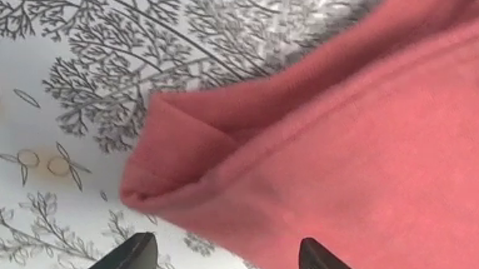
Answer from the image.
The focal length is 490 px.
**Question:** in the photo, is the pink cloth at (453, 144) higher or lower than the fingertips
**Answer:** higher

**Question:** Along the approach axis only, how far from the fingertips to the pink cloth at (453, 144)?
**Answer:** 2.8 centimeters

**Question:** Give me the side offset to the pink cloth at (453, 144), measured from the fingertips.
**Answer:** right by 7.2 centimeters

